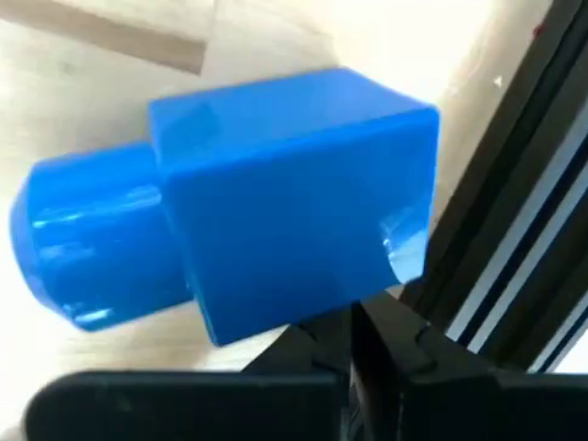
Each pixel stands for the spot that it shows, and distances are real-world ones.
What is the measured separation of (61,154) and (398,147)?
56 millimetres

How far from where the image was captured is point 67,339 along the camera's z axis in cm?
8.8

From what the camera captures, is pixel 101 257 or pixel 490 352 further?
pixel 490 352

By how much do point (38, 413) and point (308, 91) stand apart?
5.7cm

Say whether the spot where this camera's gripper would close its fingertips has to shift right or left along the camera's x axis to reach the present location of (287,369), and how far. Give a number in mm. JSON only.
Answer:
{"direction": "left", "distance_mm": 17}

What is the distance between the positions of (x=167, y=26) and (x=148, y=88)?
0.01 metres

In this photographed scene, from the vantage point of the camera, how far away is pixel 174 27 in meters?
0.07

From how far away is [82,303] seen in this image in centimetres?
6.0

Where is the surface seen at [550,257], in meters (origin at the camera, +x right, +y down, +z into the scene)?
(0.078, 0.011, 0.118)

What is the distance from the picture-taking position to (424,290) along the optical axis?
0.12 meters

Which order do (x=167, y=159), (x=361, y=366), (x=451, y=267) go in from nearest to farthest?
(x=167, y=159), (x=361, y=366), (x=451, y=267)

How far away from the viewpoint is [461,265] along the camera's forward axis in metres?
0.11

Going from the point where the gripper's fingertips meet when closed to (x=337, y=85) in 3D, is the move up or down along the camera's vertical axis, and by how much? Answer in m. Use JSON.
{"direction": "up", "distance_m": 0.043}

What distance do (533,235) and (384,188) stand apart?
0.234 ft

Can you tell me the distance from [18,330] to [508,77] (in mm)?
121

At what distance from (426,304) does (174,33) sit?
99mm

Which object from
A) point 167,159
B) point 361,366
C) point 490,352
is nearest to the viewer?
point 167,159

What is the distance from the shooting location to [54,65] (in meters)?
0.06

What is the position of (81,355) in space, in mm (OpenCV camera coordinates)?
(-47, 30, 91)

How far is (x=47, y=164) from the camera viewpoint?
0.06 m

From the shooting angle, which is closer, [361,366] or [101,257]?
[101,257]

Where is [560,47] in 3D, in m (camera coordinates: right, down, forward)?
(0.062, -0.040, 0.089)

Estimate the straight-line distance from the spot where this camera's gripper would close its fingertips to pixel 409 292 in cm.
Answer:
2.2

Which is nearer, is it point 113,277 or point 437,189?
point 113,277

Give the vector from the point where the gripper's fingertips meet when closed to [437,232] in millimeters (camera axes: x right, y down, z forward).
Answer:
(24, -16, 0)

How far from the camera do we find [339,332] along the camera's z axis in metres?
0.07

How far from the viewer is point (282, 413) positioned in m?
0.04
